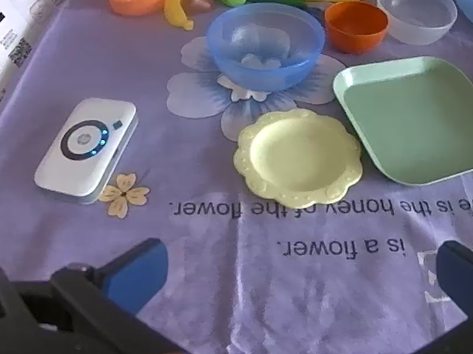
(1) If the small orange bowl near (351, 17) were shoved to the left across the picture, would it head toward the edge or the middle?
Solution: the middle
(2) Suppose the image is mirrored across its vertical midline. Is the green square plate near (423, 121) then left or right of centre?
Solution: left
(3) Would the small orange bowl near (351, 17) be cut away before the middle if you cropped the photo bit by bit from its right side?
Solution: yes
